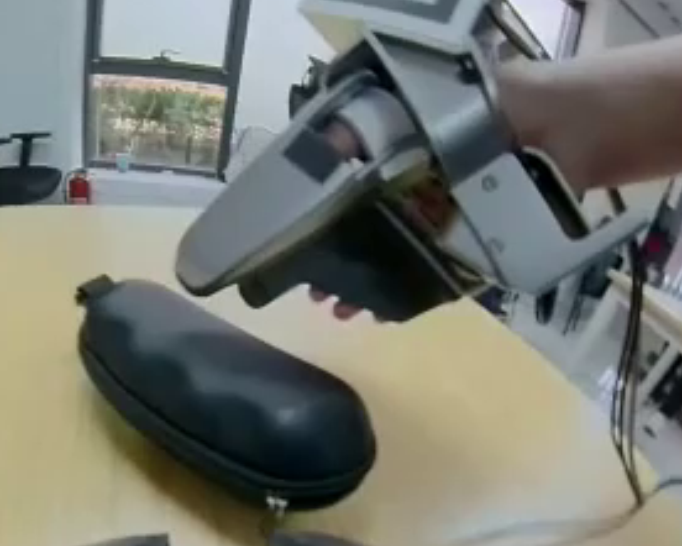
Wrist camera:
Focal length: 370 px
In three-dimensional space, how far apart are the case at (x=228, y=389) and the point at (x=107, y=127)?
About 2.588 meters

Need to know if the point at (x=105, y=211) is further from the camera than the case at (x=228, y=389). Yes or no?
Yes

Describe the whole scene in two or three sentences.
A black zippered case lies on a light wood-coloured tabletop while a hand holding a grey and black gripper-like device reaches in from the right. Behind the table are a window with greenery outside, a red fire extinguisher and part of a dark chair. Cables hang down on the right side.

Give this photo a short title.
Reaching Over a Black Zippered Case

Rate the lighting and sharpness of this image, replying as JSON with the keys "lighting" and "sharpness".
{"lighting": "bright indoor light", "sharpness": "soft and slightly blurry"}

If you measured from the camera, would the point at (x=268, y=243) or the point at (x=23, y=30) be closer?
The point at (x=268, y=243)

